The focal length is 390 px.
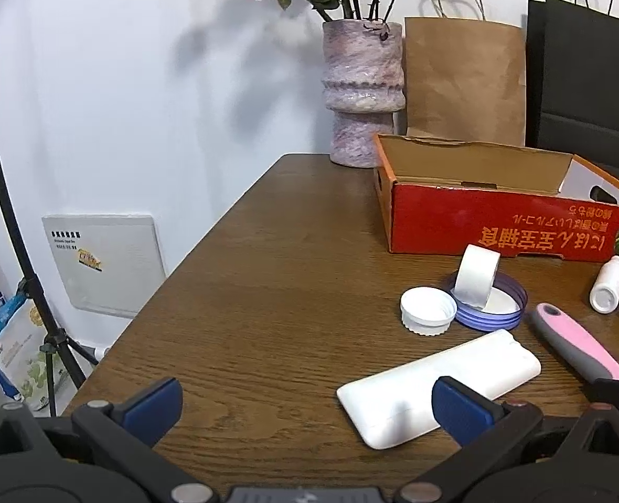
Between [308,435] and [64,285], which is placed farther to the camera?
[64,285]

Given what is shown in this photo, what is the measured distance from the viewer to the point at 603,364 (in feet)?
0.632

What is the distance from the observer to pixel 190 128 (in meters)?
0.779

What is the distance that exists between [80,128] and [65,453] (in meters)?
0.975

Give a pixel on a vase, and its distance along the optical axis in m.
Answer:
[362, 90], 0.556 m

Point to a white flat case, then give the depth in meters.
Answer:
(396,398), 0.192 meters

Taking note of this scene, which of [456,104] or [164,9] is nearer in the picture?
[456,104]

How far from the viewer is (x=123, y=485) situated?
5.3cm

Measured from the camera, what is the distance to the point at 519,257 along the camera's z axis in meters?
0.362

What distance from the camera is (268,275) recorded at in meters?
0.347

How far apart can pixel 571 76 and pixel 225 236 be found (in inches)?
22.65

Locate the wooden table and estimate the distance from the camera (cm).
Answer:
(267, 269), 35.5 cm

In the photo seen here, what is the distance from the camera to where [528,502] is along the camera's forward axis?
4.8 cm

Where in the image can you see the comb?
(572,340)

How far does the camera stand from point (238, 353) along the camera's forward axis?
25.8 centimetres

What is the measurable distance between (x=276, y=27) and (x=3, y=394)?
1.495m

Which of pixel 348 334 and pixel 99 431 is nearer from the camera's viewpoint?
pixel 99 431

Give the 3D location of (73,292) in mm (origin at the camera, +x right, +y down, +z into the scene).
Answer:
(-757, 118, 1091)

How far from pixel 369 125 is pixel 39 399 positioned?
129.7 centimetres

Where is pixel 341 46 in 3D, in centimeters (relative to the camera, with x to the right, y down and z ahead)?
(4.8, -31.0, 53.4)

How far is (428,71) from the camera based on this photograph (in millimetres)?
588
